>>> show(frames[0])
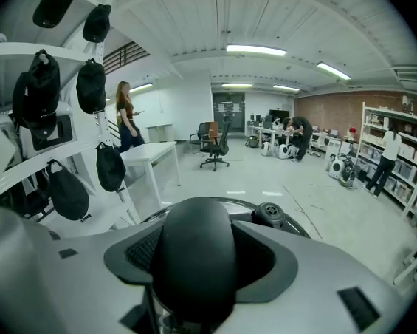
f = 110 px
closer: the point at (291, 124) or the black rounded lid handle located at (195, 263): The black rounded lid handle located at (195, 263).
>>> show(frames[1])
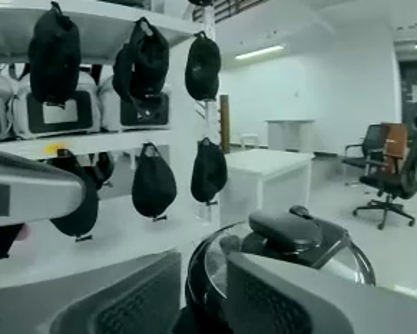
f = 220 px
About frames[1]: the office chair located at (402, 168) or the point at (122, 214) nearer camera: The point at (122, 214).
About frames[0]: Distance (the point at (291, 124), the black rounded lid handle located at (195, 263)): 429 centimeters.
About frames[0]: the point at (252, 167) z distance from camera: 253 centimeters.
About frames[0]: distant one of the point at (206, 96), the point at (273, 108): The point at (273, 108).
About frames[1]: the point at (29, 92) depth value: 58 centimeters.
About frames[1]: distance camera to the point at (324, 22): 291 centimeters.
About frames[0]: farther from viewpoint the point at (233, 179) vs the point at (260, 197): The point at (233, 179).
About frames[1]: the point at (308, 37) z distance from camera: 382 centimeters.
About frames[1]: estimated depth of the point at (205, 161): 81 centimeters.
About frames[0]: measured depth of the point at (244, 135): 557 centimeters.
